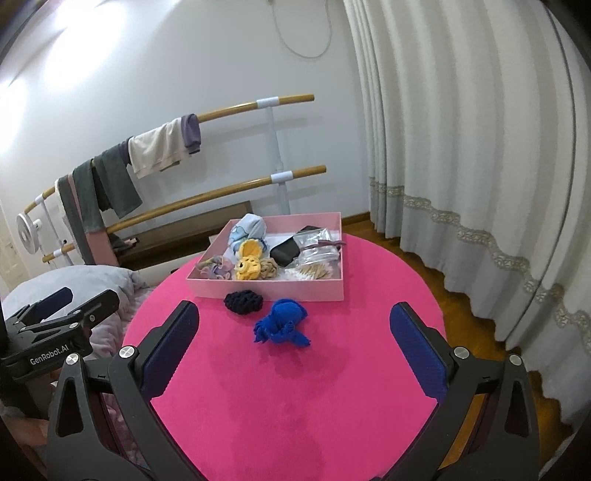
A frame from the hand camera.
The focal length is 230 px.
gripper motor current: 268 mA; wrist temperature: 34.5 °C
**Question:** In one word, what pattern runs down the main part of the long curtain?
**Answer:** Stripes

**Question:** Depth to the round pink table at (296,407), please. I need it in centimetres.
**Answer:** 21.5

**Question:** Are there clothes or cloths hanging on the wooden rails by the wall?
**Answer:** Yes, several are.

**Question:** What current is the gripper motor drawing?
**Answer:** 268 mA

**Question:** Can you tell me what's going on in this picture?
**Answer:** A robot gripper is held over a bright pink round table with an open box of assorted small items on it, in a room with a long curtain and wooden rails with cloth hanging on them.

